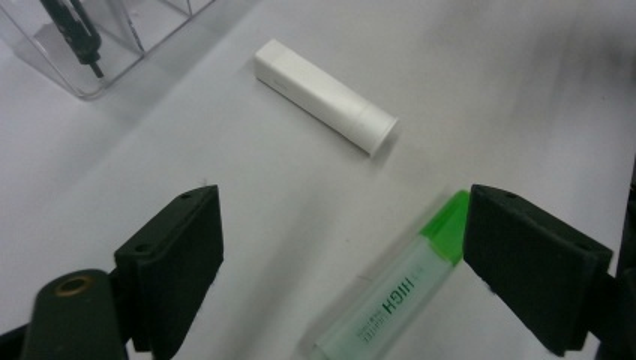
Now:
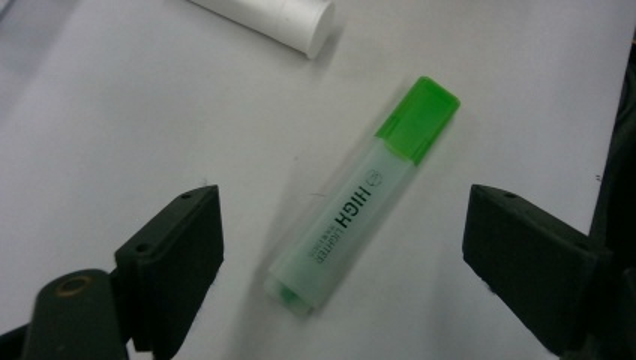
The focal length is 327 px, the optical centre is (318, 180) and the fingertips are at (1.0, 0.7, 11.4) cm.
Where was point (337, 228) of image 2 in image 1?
[383, 313]
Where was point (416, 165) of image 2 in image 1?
[453, 266]
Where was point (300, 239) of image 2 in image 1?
[349, 318]
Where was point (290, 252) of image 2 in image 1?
[338, 330]
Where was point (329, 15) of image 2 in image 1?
[394, 128]
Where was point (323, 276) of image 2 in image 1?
[366, 358]
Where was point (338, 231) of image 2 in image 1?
[383, 316]
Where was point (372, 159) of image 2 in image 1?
[418, 255]
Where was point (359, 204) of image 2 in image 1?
[403, 294]
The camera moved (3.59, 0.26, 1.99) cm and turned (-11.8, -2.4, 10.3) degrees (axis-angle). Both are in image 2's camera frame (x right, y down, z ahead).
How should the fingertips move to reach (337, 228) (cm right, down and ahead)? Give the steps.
Same point in image 1: (383, 313)
Lens distortion: small
Without the rotation = (383, 313) rotated by (11.8, 2.4, -10.3) degrees = (409, 227)
Parallax in x = 409 - 337 = 72 px
Pixels from centre = 409 - 318 = 91 px
Depth = (focal length * move right - pixels from centre * move ahead) / parallax = (327 * 3.59 - 91 * 1.99) / 72 = (1173.93 - 181.09) / 72 = 992.84 / 72 = 13.8 cm
Right of the camera = (x - centre x) * depth / focal length = (337 - 318) * 13.8 / 327 = 0.8 cm
Down from the camera = (y - centre y) * depth / focal length = (228 - 180) * 13.8 / 327 = 2.0 cm
From the fingertips = (right, down, depth) - fingertips = (0.8, 2.0, 13.8) - (1.0, 0.7, 11.4) = (-0.2, 1.3, 2.4) cm
Between the fingers? no
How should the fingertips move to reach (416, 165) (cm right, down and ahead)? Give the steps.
Same point in image 1: (453, 266)
Lens distortion: small
Without the rotation = (453, 266) rotated by (11.8, 2.4, -10.3) degrees = (473, 172)
Parallax in x = 473 - 416 = 57 px
Pixels from centre = 473 - 318 = 155 px
Depth = (focal length * move right - pixels from centre * move ahead) / parallax = (327 * 3.59 - 155 * 1.99) / 57 = (1173.93 - 308.45) / 57 = 865.48 / 57 = 15.2 cm
Right of the camera = (x - centre x) * depth / focal length = (416 - 318) * 15.2 / 327 = 4.6 cm
Down from the camera = (y - centre y) * depth / focal length = (165 - 180) * 15.2 / 327 = -0.7 cm
From the fingertips = (right, down, depth) - fingertips = (4.6, -0.7, 15.2) - (1.0, 0.7, 11.4) = (3.6, -1.4, 3.8) cm
Between the fingers? no
